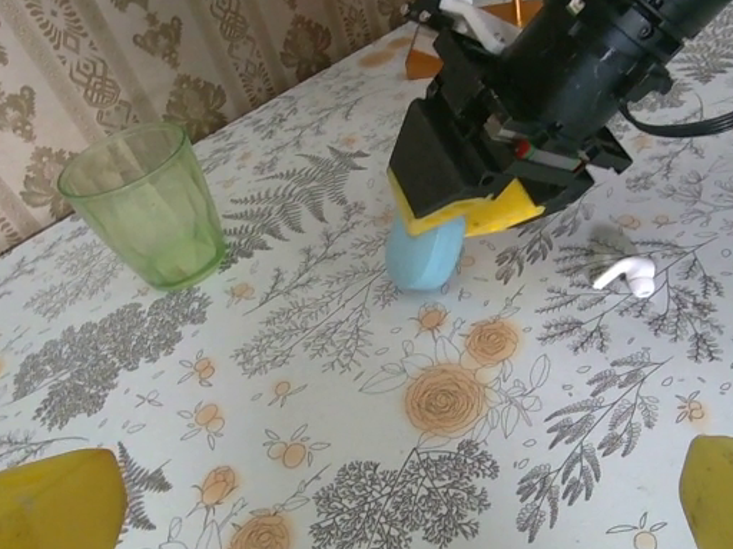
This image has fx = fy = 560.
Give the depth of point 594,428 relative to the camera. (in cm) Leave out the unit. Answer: 24.4
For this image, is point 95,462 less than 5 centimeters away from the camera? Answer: No.
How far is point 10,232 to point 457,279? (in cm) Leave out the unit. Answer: 40.9
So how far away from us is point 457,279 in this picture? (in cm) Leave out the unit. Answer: 33.2
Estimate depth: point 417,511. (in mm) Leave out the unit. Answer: 238
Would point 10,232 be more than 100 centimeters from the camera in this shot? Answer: No.
